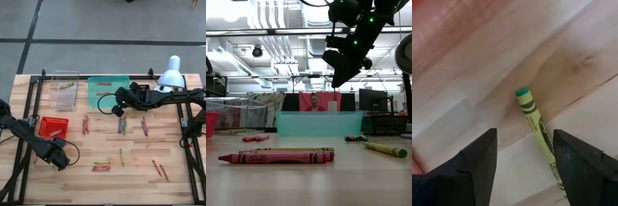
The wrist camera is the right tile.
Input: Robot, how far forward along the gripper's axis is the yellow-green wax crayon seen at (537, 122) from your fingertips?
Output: 0.008 meters ahead.
